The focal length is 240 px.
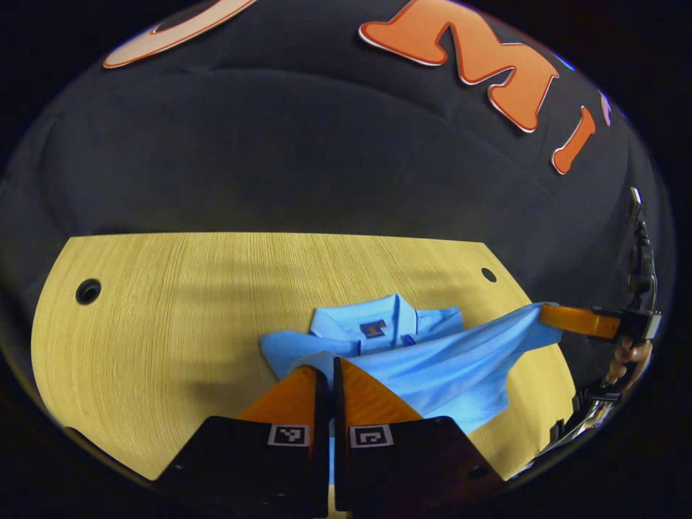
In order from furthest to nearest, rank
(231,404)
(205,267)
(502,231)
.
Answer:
1. (502,231)
2. (205,267)
3. (231,404)

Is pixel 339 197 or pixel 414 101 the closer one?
pixel 414 101

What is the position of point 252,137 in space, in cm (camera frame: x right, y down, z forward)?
(-10.4, -16.2, 21.6)

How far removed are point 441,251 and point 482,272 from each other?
0.13 m

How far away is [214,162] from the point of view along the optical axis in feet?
0.75

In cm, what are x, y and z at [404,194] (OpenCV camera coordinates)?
(10.2, -12.5, 37.3)

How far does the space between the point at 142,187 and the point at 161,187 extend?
0.03 meters

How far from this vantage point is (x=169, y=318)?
0.22 meters

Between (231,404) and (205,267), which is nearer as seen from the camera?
(231,404)

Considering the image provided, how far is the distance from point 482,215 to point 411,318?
367 mm

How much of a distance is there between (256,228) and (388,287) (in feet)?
0.83

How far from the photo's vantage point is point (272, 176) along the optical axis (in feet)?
0.91

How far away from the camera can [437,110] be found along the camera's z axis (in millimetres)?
227

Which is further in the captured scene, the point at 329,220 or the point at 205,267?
the point at 329,220

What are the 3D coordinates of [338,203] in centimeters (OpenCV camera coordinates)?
(-1.1, -10.2, 36.0)

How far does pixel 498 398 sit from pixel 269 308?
1.217ft

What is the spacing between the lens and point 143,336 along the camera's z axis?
0.611 feet

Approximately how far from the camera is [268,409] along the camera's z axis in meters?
0.08

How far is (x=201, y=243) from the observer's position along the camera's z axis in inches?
13.22

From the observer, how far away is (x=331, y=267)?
38.4 cm

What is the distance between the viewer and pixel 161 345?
19.0 centimetres

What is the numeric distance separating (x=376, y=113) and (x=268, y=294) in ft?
1.00

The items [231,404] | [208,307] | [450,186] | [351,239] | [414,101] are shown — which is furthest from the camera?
[351,239]
